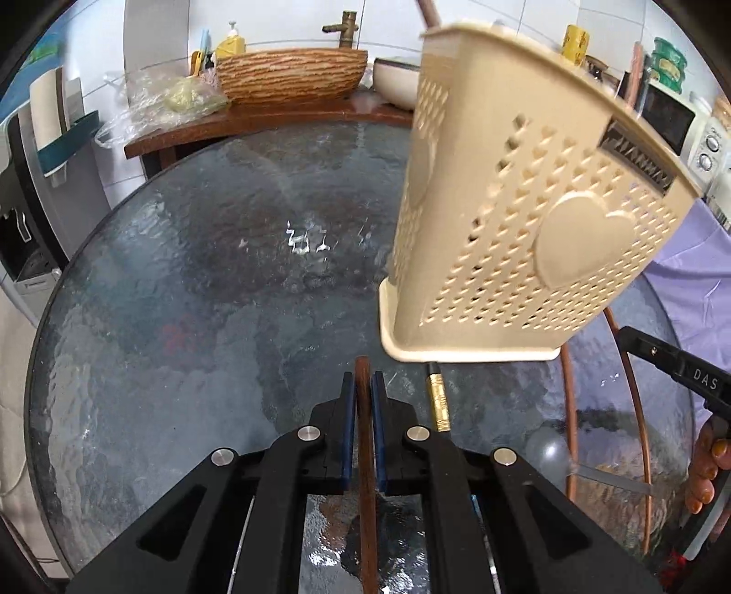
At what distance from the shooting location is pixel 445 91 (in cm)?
6.1

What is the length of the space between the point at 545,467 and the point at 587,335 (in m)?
0.132

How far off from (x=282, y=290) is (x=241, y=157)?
25.3 centimetres

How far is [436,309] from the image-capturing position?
124 mm

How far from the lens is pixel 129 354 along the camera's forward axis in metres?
0.135

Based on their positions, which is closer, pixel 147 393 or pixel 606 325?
pixel 147 393

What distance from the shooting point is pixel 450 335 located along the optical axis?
142 mm

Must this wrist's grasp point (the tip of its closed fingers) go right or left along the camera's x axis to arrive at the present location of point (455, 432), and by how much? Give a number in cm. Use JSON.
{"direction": "right", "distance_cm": 4.9}

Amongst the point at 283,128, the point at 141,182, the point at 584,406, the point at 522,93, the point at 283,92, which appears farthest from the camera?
the point at 141,182

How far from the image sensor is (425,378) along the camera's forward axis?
6.09 inches

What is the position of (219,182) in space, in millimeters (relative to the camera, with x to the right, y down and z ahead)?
(-167, -142, 266)

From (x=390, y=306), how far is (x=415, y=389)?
0.173ft

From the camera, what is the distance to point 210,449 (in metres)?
0.114

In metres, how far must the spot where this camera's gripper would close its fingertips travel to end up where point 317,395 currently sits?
0.030

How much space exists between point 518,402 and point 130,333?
26.2cm

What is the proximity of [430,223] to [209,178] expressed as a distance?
30.6 centimetres

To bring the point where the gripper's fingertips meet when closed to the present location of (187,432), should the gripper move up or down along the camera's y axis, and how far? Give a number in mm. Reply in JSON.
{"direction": "down", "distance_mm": 32}

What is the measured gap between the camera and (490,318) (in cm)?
13.0

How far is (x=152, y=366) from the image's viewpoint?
0.135 meters

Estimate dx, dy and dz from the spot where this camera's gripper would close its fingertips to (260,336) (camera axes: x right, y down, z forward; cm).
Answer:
(-6.2, -1.8, 2.8)

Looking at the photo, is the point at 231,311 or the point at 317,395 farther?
the point at 231,311

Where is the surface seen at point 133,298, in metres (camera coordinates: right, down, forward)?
(-0.179, -0.007, 0.161)

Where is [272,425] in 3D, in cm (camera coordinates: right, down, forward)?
(-4.7, 6.0, 12.9)

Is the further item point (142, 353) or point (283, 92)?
point (283, 92)

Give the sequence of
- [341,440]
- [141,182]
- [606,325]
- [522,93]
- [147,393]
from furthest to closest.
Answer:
[141,182] → [606,325] → [147,393] → [341,440] → [522,93]

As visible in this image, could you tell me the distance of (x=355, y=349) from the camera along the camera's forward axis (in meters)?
0.162

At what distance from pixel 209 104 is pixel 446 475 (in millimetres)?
743
